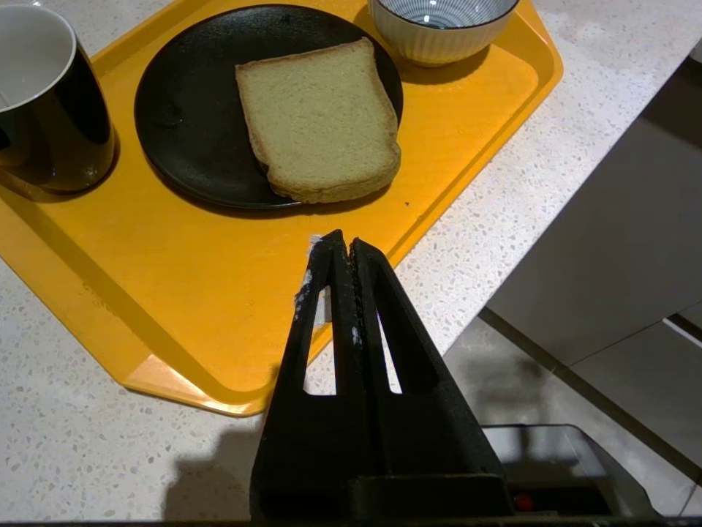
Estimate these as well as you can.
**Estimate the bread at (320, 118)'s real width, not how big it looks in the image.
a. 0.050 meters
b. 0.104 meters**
b. 0.104 meters

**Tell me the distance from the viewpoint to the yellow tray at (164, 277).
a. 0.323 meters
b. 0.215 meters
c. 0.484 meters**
a. 0.323 meters

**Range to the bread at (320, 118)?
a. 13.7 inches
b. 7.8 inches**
a. 13.7 inches

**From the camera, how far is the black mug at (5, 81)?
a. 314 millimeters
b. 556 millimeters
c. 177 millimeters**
a. 314 millimeters

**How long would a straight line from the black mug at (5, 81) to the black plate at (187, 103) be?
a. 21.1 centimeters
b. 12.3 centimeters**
b. 12.3 centimeters

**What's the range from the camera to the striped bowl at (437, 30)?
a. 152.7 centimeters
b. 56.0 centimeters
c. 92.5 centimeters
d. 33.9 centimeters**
d. 33.9 centimeters

